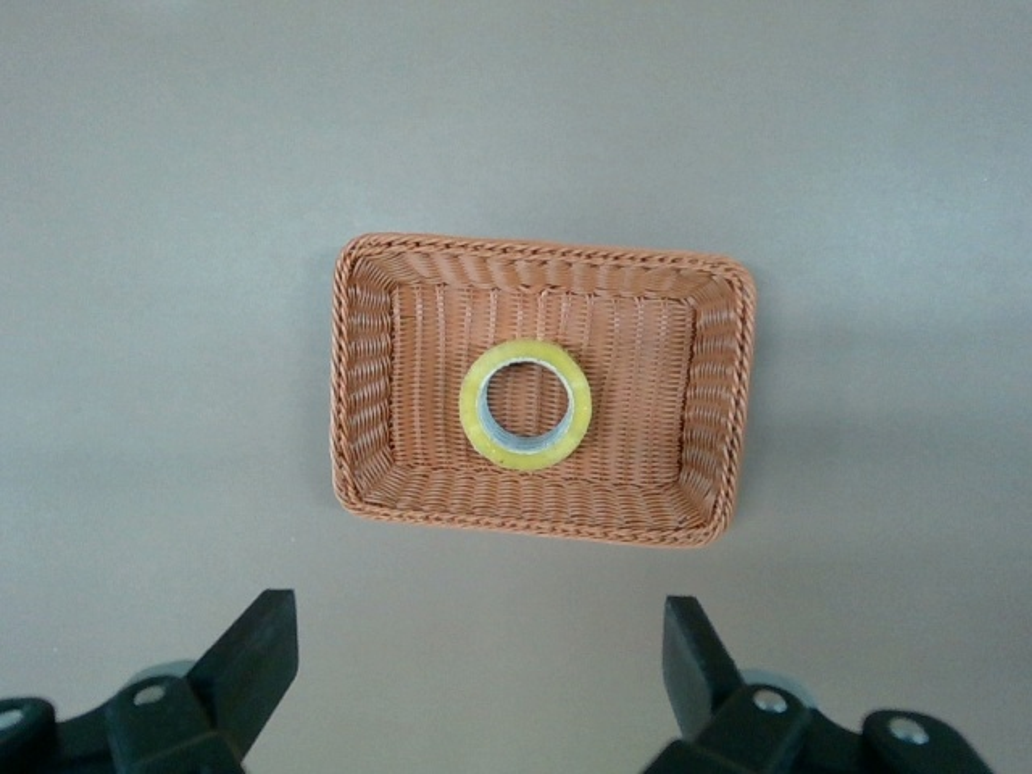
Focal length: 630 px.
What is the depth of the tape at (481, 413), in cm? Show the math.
Actual size ≈ 11.2 cm
Opposite edges: (460, 404), (590, 404)
Apparent size = 590 − 460 = 130 px
Distance from the camera = focal length × actual size ÷ apparent size = 630 × 11.2 ÷ 130 = 54.3 cm
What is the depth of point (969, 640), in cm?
58.8
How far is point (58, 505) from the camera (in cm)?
62.5
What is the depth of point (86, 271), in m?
0.590
